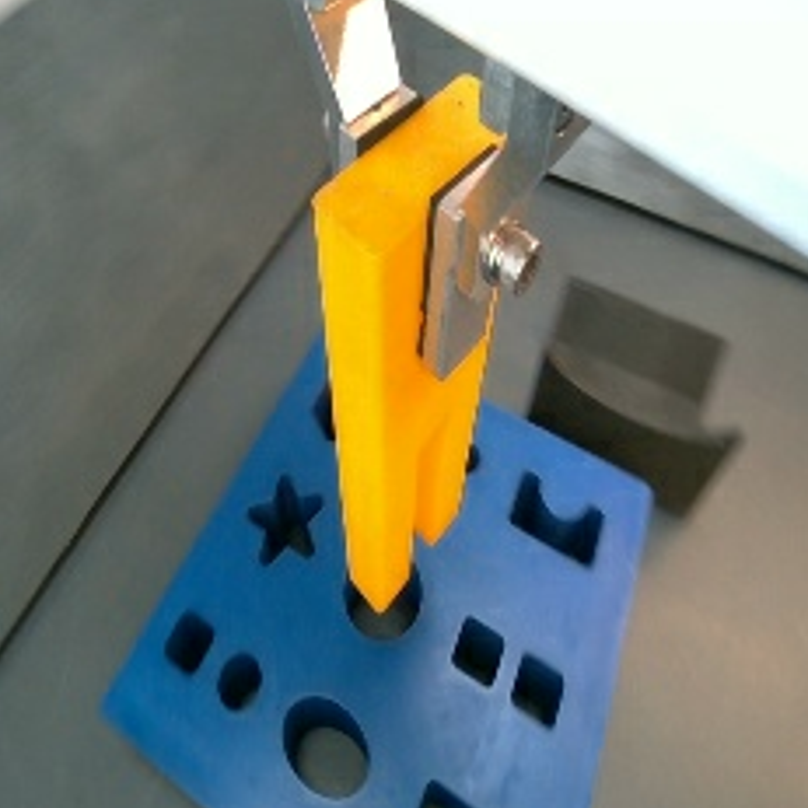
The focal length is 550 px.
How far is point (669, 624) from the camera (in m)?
0.34
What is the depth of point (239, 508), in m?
0.32
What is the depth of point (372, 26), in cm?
12.6
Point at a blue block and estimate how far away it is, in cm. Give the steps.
Location: (487, 711)
Edge pixels: (196, 540), (600, 742)
Span in pixels = sqrt((600 - 196)**2 + (742 - 540)**2) = 452 px
True span ~ 22.7 cm
Distance = focal length * true span / span in pixels = 550 * 22.7 / 452 = 27.6 cm
